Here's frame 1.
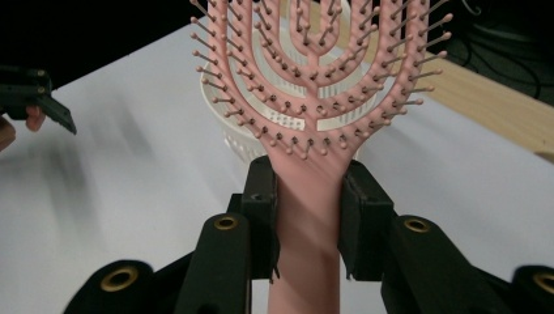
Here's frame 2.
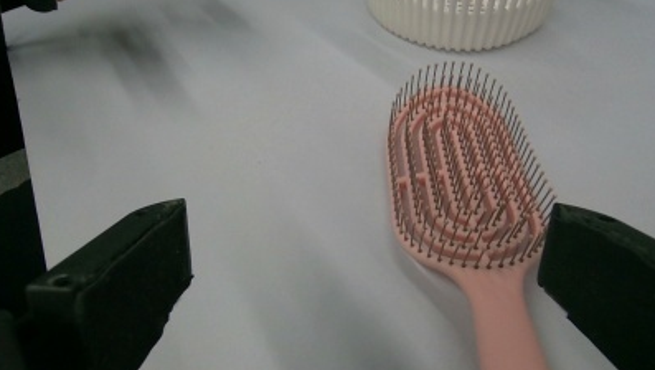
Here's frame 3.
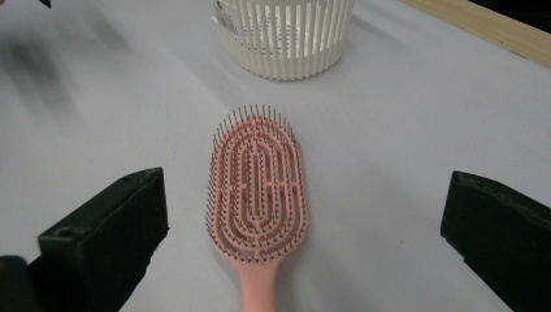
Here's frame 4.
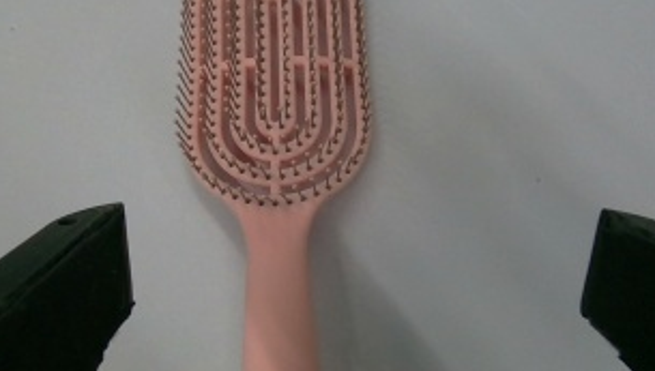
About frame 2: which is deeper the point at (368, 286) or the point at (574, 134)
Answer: The point at (574, 134), I'd say.
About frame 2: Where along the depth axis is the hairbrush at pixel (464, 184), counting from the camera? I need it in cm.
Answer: It's roughly 18.1 cm from the lens.
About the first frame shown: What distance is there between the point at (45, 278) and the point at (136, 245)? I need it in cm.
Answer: ~9.4 cm
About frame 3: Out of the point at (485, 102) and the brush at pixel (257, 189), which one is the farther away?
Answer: The more distant is the point at (485, 102).
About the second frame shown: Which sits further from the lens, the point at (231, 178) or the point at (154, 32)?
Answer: The point at (154, 32).
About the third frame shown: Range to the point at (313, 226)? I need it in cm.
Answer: Roughly 20.8 cm from the viewpoint.
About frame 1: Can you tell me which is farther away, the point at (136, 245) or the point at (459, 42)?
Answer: The point at (459, 42) is more distant.
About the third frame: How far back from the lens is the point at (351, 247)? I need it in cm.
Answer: Depth: 19.8 cm.
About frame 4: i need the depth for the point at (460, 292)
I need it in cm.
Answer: 17.3 cm or so.
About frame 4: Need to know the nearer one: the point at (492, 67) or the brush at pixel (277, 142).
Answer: The brush at pixel (277, 142) is closer.
